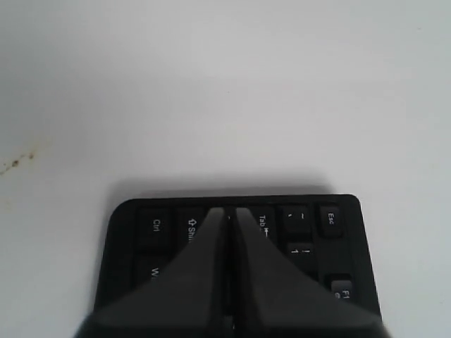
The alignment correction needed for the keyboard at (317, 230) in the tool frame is 4.9 centimeters right and 3.1 centimeters down.
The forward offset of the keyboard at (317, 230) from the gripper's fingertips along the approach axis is 6.1 centimeters.
